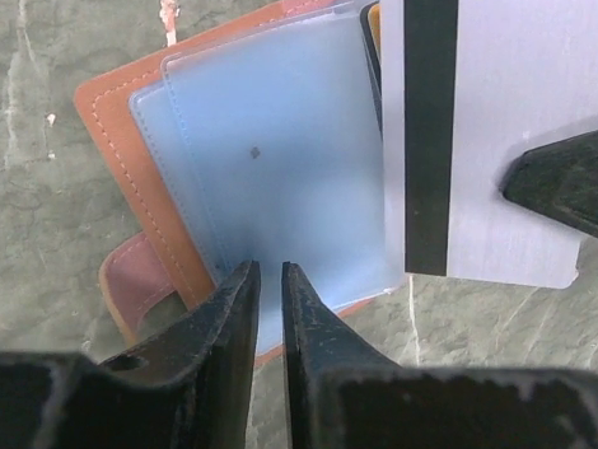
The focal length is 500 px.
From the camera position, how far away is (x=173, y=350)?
82 mm

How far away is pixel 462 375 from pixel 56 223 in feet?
0.402

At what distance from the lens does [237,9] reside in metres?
0.130

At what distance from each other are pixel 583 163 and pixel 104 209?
12.2 cm

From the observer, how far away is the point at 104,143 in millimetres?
127

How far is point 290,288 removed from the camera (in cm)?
12.0

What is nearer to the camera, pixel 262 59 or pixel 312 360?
pixel 312 360

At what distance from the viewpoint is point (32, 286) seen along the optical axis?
133 mm

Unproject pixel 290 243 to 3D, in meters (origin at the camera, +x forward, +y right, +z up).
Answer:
(0.156, -0.003, -0.006)

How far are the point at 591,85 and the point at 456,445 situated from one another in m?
0.114

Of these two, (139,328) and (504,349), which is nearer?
(139,328)

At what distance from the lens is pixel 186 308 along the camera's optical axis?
15.3cm

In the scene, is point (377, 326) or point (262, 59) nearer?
point (262, 59)

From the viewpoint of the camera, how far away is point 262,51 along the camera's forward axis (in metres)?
0.134

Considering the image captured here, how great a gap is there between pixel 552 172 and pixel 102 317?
0.128 meters

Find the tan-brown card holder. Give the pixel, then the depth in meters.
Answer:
[125, 124], 0.127 meters

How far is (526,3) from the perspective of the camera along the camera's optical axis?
0.112m

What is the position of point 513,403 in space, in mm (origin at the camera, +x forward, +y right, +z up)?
(33, 14, -12)
